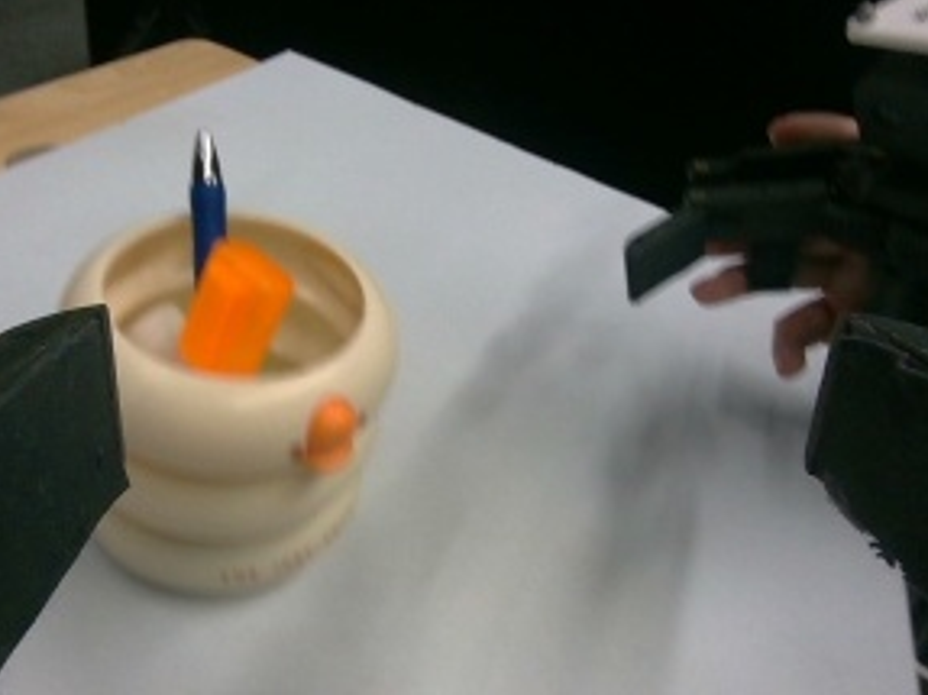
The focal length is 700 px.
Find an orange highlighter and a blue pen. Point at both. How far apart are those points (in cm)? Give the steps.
Orange highlighter: at (244, 299), depth: about 20.5 cm
Blue pen: at (208, 189), depth: about 22.1 cm
Offset across the image: about 3.8 cm
Depth offset = 22.1 - 20.5 = 1.6 cm
Distance = sqrt(offset across the image^2 + depth offset^2) = sqrt(3.8^2 + 1.6^2) = 4.1 cm
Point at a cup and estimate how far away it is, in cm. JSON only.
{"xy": [247, 444], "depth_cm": 18.3}
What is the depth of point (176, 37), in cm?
145.8
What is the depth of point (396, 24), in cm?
119.1
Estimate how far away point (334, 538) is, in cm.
26.7
